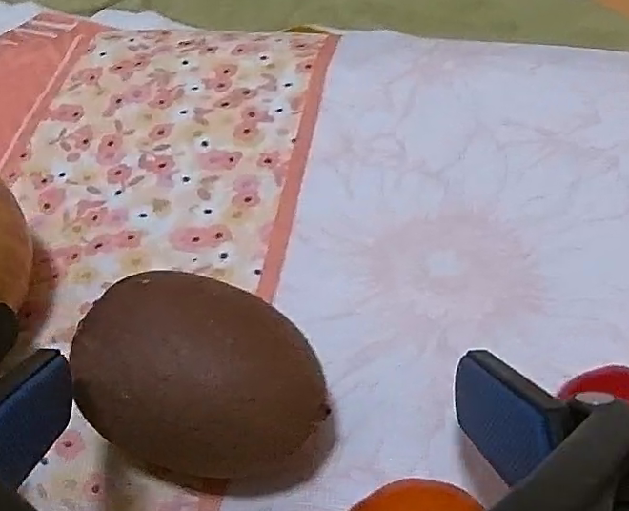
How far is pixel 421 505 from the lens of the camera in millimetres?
139

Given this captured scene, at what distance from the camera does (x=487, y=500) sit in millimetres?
164

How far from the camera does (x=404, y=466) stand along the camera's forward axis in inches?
6.76

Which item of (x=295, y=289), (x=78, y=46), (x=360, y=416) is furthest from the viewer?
(x=78, y=46)

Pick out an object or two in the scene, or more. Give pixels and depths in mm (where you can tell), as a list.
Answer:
- small red fruit (620,390)
- kiwi (196,374): 157 mm

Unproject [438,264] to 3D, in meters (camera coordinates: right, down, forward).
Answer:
(0.036, 0.003, 0.206)

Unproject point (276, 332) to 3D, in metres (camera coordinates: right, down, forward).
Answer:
(-0.009, 0.018, 0.166)

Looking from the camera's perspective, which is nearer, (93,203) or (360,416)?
(360,416)

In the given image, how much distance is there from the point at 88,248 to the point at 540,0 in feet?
1.49

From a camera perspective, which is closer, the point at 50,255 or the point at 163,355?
the point at 163,355

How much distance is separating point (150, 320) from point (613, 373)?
10.9 centimetres

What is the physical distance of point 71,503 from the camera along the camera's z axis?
0.563ft

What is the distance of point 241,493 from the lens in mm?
171

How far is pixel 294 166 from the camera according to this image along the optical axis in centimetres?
23.3

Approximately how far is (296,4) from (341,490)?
1.671 ft

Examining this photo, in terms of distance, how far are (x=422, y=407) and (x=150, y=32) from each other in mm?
204

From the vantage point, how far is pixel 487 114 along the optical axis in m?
0.24

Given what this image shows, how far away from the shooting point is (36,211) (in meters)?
0.23
